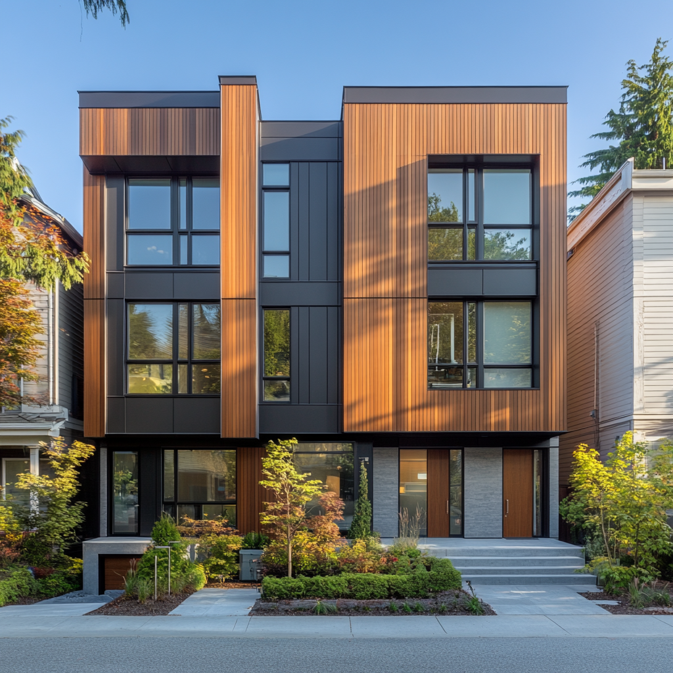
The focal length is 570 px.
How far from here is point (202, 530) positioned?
12.5 m

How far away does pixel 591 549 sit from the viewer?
11.9 metres

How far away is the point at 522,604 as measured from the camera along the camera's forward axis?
9.80m

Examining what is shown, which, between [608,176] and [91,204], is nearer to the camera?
[91,204]

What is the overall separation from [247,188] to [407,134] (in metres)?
4.04

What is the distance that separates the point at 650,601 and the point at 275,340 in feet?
30.1

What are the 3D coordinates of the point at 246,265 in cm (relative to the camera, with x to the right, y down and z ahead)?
(-213, -167, 1351)

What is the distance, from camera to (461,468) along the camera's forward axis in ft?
47.2

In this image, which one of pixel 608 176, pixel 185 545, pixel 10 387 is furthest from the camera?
pixel 608 176

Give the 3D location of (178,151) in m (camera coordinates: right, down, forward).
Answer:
(-3.77, -4.42, 13.66)

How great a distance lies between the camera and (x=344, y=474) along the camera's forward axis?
549 inches

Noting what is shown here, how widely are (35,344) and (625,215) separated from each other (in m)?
13.9

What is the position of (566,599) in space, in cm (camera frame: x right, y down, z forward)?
(412, 469, 1022)

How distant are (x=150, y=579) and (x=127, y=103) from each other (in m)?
10.7

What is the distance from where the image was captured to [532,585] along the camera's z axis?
11.4m

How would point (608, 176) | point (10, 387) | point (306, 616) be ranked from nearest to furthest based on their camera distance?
point (306, 616) < point (10, 387) < point (608, 176)

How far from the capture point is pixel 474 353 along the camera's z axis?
1363 centimetres

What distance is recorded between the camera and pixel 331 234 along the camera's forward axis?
14086mm

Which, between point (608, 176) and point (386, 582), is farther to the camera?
point (608, 176)

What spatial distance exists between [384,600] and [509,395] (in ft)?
18.9

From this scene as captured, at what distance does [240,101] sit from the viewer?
13.6 meters

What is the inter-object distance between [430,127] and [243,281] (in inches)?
228

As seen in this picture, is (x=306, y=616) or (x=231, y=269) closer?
(x=306, y=616)
